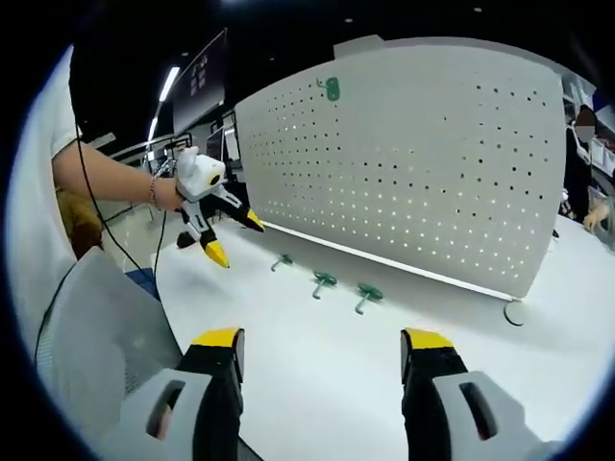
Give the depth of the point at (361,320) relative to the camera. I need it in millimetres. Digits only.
257

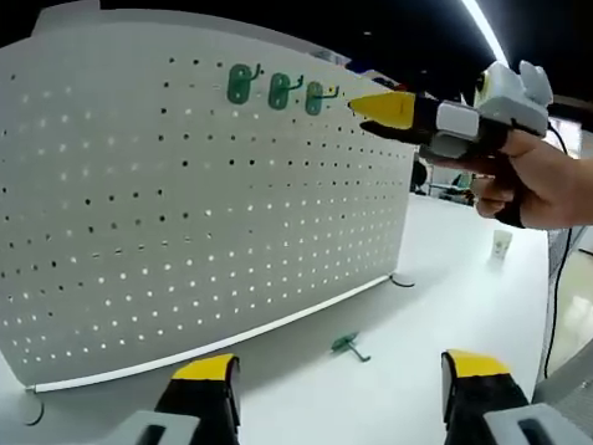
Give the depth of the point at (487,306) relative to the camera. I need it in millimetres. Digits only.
398

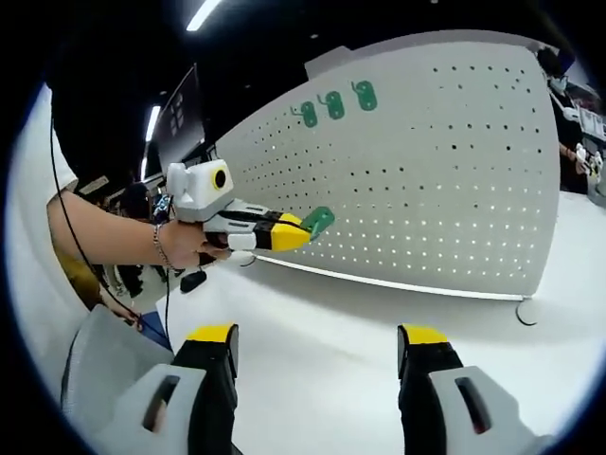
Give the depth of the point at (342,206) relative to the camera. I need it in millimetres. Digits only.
333

